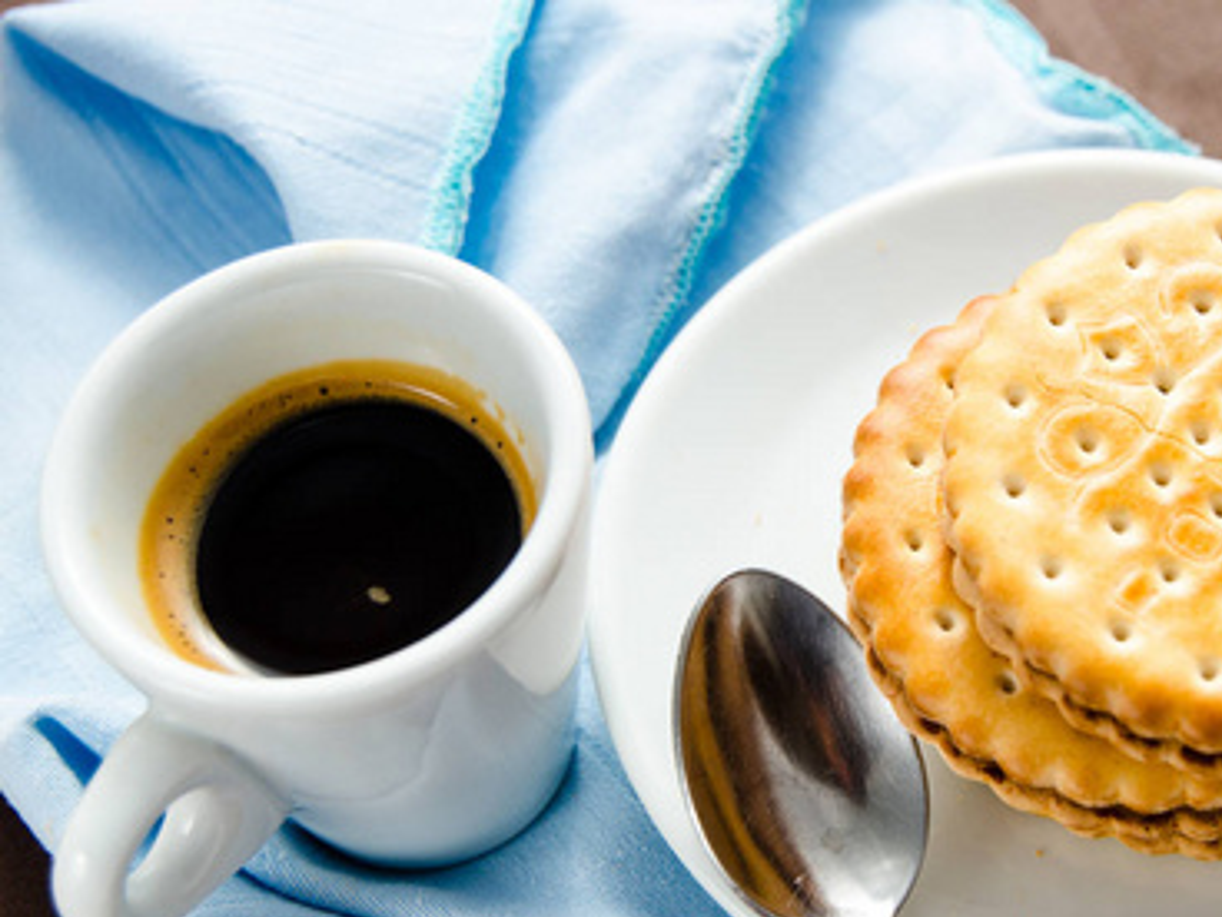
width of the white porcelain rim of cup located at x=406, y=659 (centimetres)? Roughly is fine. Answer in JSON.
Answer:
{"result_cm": 6}
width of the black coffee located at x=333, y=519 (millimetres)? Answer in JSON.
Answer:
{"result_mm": 49}
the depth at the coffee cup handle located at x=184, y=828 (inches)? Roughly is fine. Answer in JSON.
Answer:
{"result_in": 11}
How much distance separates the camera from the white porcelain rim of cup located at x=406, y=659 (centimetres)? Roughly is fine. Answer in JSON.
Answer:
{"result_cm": 26}
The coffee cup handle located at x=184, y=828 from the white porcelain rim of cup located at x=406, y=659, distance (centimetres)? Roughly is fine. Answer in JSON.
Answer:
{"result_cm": 4}
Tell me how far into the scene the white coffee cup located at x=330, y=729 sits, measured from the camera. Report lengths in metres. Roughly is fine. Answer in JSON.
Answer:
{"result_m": 0.26}
